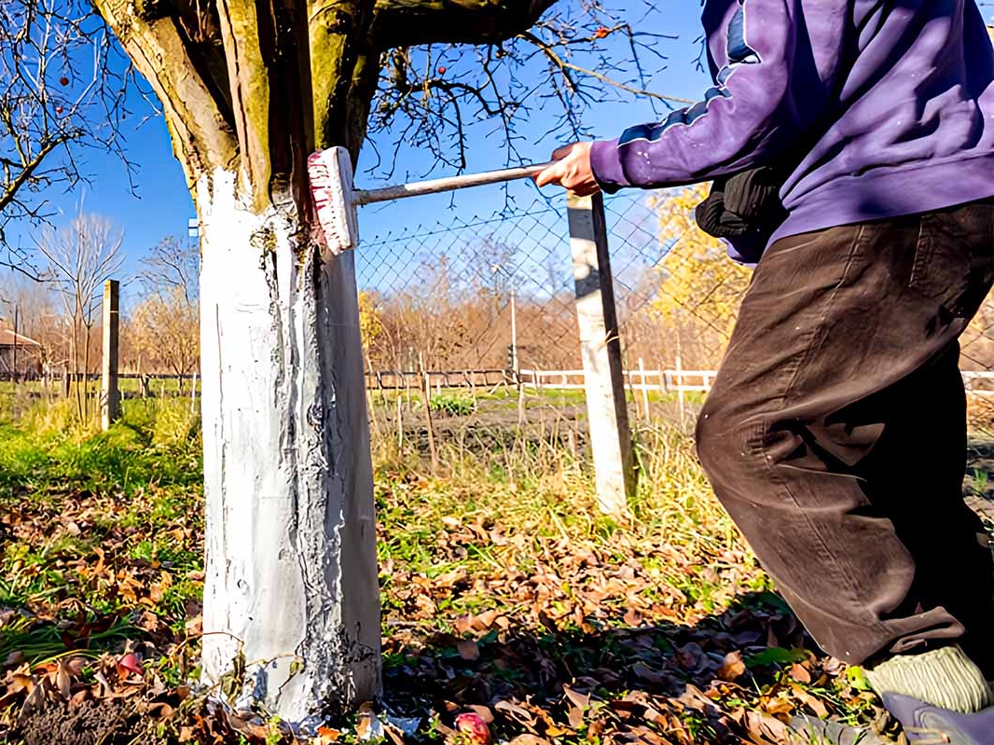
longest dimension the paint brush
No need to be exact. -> 0.5 metres.
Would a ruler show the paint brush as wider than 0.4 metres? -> No.
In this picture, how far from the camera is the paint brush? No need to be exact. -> 1.3 metres.
